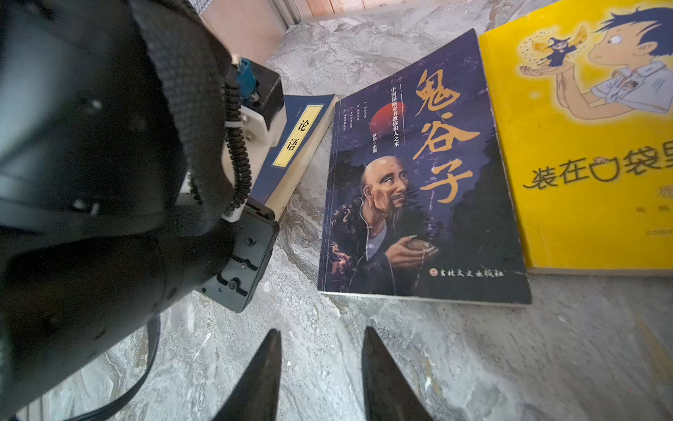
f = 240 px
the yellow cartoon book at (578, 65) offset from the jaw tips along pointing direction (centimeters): 13.8
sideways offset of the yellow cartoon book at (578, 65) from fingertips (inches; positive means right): +7.3
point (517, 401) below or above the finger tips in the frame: below
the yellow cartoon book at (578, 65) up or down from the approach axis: up
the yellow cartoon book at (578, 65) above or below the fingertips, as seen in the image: above
